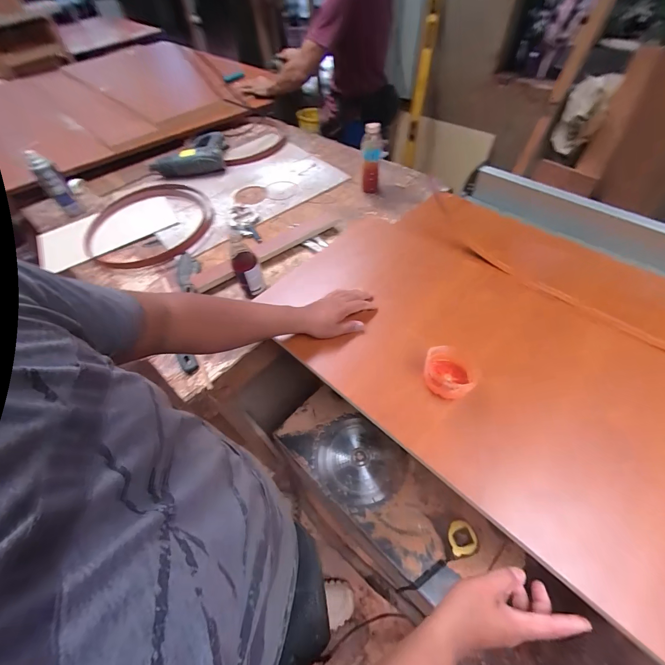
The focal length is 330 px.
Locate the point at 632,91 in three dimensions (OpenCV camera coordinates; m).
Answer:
(1.114, -0.895, 1.214)

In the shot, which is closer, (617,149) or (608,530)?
(608,530)

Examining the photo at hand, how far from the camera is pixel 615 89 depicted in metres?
1.262

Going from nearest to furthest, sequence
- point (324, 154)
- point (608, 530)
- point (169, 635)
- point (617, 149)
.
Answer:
point (169, 635) → point (608, 530) → point (324, 154) → point (617, 149)

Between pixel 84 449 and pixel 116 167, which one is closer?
pixel 84 449

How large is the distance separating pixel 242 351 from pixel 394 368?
32.9 cm

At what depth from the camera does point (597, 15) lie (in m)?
1.338

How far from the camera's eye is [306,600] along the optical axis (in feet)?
1.421

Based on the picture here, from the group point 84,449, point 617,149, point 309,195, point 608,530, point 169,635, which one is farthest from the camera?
point 617,149

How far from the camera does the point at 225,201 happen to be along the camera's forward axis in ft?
3.336

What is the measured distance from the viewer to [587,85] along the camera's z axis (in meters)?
1.314

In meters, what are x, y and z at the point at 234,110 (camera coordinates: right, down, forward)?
(-0.383, -0.867, 1.270)

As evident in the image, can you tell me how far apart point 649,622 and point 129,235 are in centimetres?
133.8

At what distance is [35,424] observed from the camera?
19.0 cm

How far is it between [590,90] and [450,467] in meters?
1.691

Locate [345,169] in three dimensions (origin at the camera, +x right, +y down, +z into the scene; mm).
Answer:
(46, -558, 1116)

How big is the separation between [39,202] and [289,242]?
830 mm

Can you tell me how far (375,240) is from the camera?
78.8 cm

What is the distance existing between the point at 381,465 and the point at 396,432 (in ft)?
1.232

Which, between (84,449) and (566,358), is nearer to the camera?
(84,449)

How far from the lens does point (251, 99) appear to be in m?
1.368

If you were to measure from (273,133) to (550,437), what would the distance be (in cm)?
136.9

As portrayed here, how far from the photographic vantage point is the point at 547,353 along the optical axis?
1.833 feet
